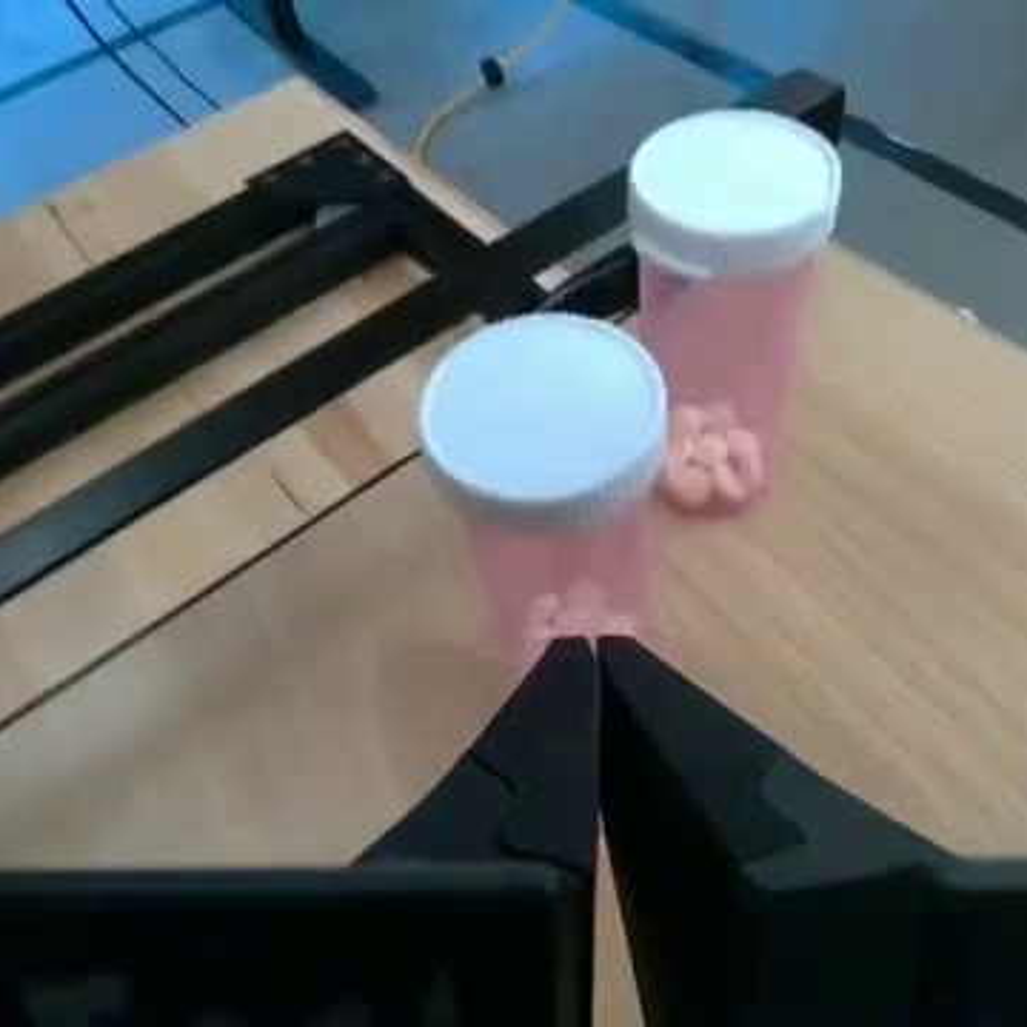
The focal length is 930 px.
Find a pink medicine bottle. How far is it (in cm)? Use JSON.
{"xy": [737, 169], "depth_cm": 11.4}
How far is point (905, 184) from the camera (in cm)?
171.0
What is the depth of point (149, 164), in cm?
50.2
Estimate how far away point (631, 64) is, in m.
2.049
